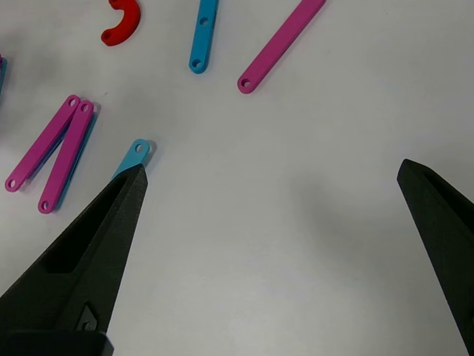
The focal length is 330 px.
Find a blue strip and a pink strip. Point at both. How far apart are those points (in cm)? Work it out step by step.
Blue strip: pixel (205, 24), depth: about 34.6 cm
Pink strip: pixel (48, 138), depth: about 36.1 cm
Gap across the image: about 21.2 cm
Depth gap = 36.1 - 34.6 = 1.5 cm
Straight-line distance = sqrt(gap across the image^2 + depth gap^2) = sqrt(21.2^2 + 1.5^2) = 21.3 cm
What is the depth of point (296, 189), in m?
0.289
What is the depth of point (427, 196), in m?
0.104
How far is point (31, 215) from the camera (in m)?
0.358
